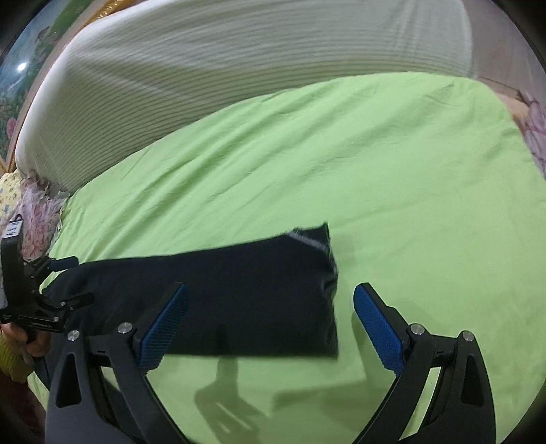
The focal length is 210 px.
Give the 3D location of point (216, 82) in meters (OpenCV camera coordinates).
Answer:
(-0.092, -0.244, 0.297)

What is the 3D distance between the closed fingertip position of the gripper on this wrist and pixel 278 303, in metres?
0.04

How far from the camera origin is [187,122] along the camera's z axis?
0.36 meters

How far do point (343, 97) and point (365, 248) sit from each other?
0.23 metres

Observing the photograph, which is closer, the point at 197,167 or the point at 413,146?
the point at 413,146

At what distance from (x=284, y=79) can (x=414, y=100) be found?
216mm

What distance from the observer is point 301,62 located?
0.27 metres

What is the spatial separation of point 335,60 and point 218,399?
47.1 centimetres

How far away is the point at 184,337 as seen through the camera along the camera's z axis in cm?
16.4

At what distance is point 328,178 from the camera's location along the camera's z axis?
0.692ft

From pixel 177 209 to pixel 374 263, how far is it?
0.24 meters

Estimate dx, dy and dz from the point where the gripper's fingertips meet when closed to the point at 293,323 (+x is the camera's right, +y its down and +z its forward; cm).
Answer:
(1.8, 3.9, 1.5)

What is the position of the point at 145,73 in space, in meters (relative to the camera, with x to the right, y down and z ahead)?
(-0.224, -0.270, 0.257)

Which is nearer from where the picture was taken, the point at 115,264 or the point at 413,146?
the point at 413,146

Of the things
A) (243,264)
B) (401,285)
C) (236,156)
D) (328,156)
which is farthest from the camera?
(236,156)

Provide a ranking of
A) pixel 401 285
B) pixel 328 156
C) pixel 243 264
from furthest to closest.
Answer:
1. pixel 328 156
2. pixel 243 264
3. pixel 401 285

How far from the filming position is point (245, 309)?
0.16 metres

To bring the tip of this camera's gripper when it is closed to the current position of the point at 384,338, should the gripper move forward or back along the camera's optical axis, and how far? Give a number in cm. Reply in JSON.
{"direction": "back", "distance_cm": 5.9}

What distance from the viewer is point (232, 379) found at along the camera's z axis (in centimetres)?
13.5

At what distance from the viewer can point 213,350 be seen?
15.2 cm

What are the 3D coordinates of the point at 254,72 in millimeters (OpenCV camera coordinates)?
(-24, -252, 285)

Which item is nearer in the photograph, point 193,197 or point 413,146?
point 413,146

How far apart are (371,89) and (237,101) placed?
22.9 cm

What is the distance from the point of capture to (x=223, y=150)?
0.28m

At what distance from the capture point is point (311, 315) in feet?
0.47

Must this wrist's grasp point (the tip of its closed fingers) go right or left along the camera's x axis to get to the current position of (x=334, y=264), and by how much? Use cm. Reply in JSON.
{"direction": "right", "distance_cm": 5.3}

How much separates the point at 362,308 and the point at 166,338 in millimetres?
102
